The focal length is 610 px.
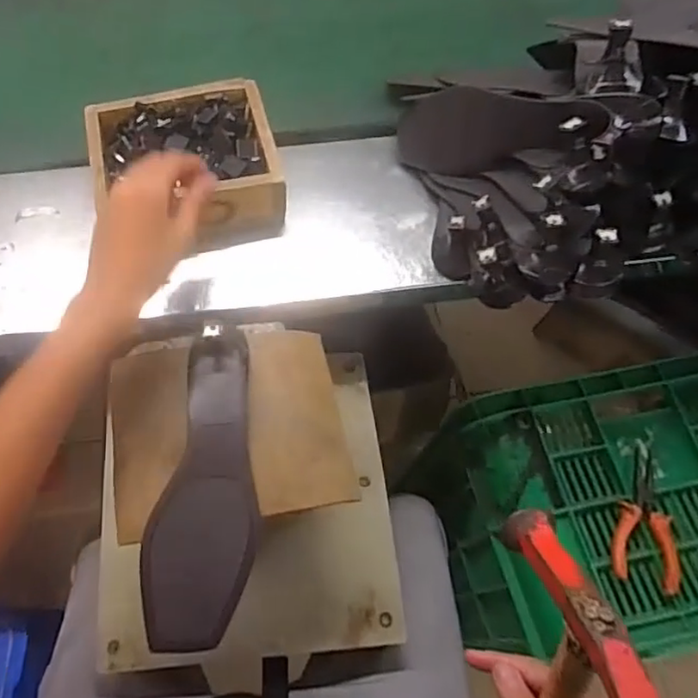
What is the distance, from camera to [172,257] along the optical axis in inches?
17.51

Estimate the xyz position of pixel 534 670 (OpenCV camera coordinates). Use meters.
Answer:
(0.116, 0.206, 0.435)

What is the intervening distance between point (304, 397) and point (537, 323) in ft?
3.545

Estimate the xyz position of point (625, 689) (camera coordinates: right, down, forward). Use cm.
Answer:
(13.7, 17.0, 34.7)

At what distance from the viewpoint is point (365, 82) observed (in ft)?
2.418

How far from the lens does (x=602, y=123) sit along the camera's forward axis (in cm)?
49.6

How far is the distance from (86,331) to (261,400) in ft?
0.501

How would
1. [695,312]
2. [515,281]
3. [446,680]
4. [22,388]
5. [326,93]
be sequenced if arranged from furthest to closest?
[695,312]
[326,93]
[446,680]
[515,281]
[22,388]

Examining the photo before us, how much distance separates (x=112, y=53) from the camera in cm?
75.3

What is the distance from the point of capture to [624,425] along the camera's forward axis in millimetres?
812

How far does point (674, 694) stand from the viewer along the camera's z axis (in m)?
1.242

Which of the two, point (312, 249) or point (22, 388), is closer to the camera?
point (22, 388)

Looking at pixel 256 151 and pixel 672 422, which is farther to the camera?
pixel 672 422

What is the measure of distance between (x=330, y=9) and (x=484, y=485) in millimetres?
651

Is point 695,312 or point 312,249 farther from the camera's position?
point 695,312

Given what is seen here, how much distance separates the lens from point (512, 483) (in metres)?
0.779

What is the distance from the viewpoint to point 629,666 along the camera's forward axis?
353mm

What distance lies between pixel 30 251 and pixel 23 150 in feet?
0.726

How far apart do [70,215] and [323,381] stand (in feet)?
1.049

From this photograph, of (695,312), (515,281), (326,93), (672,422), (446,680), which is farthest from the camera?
(695,312)

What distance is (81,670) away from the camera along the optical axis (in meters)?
0.583

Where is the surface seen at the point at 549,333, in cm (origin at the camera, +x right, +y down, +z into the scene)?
(44.8, -4.4, 146.9)

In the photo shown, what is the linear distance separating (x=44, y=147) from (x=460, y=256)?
528 millimetres
